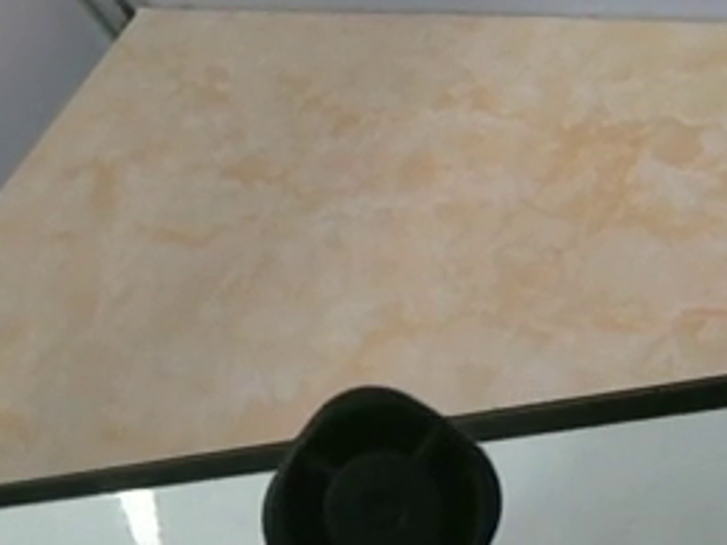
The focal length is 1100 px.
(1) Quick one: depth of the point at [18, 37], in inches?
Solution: 32.9 in.
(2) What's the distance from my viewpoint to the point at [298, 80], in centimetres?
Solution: 69.6 cm.
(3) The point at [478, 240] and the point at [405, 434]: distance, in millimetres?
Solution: 466 mm.
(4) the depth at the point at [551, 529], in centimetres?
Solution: 19.7 cm.
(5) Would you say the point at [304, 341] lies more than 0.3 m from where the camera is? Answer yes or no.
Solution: Yes.
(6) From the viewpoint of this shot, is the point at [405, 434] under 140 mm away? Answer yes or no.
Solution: Yes.
